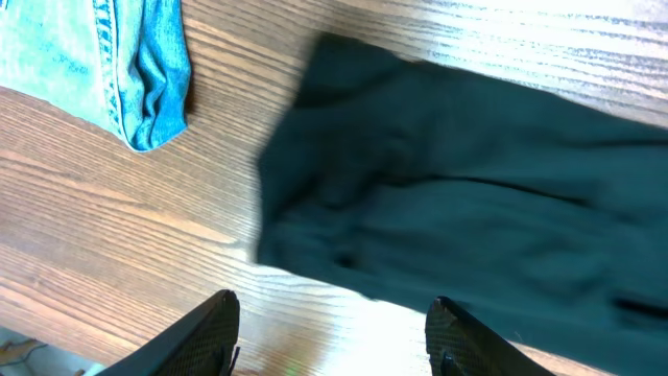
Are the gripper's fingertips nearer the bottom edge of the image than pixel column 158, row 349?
No.
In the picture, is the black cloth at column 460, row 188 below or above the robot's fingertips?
Above.
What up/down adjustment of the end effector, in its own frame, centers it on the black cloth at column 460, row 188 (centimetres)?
3.4 cm down.
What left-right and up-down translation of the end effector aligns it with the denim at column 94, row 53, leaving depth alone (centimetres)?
15.0 cm left, then 5.6 cm up.
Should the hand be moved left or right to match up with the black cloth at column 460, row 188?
Right.
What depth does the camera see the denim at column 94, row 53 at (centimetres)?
20.9 cm.
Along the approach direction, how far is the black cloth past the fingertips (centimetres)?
14.7 cm.
